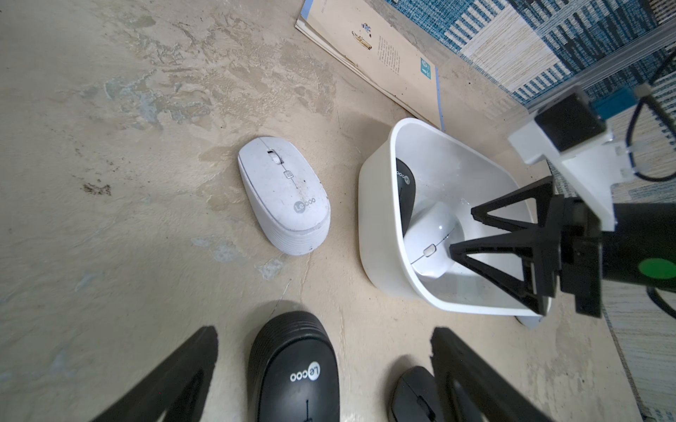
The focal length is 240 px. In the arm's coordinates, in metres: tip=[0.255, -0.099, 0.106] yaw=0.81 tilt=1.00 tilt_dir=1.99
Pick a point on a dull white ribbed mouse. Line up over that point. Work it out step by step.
Dull white ribbed mouse: pixel (284, 194)
Spot straight below the gripper: (270, 331)
Error right in the image ≈ -0.003 m
Error up in the image ≈ 0.087 m
Image right, in the arm's axes = (cos(yaw), sin(yaw)) = (cos(0.81), sin(0.81)) = (0.689, 0.724)
Image up, in the arm's axes = (-sin(yaw), cos(yaw)) = (-0.724, 0.689)
Move = error right * image right + error up * image up = -0.003 * (0.689, 0.724) + 0.087 * (-0.724, 0.689) = (-0.065, 0.058) m
Goal = tip + move = (0.255, -0.099) + (-0.065, 0.058) = (0.190, -0.041) m
Length of the move = sqrt((-0.065)^2 + 0.058^2) = 0.087 m
Already lined up (within 0.02 m)? 0.087 >= 0.02, so no
